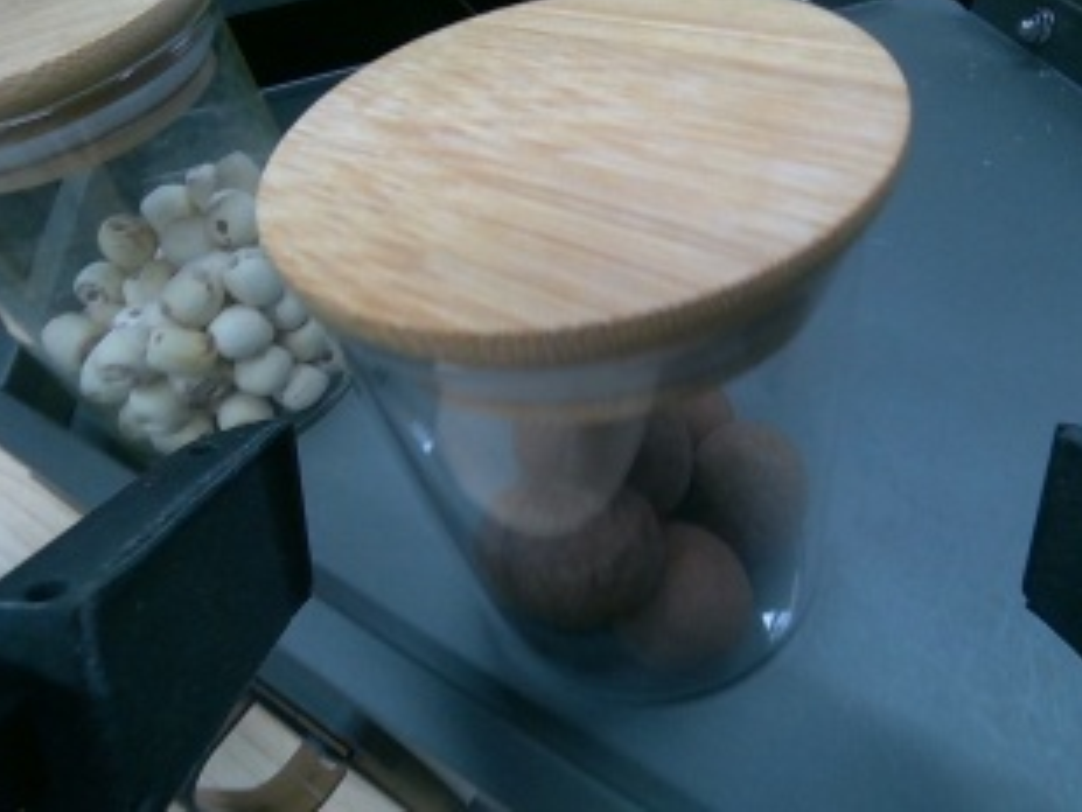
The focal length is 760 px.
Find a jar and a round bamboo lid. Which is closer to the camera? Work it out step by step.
Jar: pixel (71, 131), depth ~ 11.5 cm
Round bamboo lid: pixel (576, 183), depth ~ 7.0 cm
Depths: 7.0 < 11.5
Closer: round bamboo lid
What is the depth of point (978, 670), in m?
0.120
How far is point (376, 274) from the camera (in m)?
0.065
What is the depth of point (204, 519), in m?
0.071
